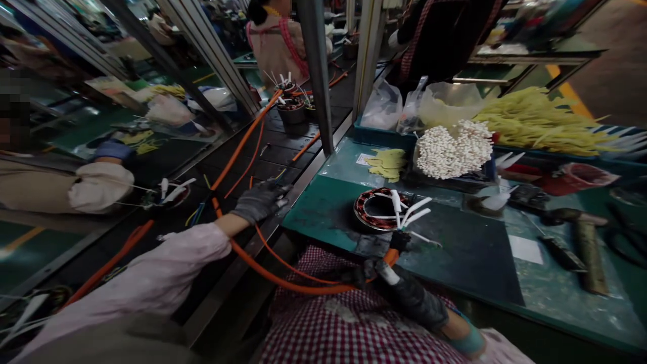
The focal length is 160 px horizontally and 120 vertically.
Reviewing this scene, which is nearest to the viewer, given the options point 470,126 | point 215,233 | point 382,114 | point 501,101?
point 215,233

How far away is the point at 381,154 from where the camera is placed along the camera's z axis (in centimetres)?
54.1

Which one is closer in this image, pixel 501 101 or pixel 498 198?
pixel 498 198

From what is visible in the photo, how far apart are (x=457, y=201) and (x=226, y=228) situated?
566mm

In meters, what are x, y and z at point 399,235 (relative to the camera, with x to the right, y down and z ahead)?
(0.137, 0.121, 0.276)

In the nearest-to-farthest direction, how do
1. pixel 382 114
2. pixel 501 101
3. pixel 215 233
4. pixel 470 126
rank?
pixel 215 233
pixel 470 126
pixel 501 101
pixel 382 114

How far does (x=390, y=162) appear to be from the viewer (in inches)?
19.80

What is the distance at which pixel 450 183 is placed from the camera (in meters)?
0.43

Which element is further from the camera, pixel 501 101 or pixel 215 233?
pixel 501 101

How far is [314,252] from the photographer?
19.09 inches

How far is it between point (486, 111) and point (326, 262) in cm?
70.1

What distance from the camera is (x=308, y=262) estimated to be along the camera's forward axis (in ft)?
1.53

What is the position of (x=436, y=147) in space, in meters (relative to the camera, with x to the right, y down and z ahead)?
(0.260, -0.105, 0.358)

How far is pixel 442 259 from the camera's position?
0.34 m

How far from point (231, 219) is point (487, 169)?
2.150ft

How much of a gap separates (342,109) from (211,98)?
0.57m

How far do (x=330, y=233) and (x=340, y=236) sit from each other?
2.7cm

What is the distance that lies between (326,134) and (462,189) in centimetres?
42.8

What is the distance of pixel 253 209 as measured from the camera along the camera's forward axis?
1.158ft

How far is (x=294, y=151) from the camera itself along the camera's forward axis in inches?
23.70

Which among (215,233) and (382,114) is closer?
(215,233)

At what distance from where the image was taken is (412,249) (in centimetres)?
35.3

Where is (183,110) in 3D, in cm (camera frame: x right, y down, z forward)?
(-60.5, -41.9, 69.5)
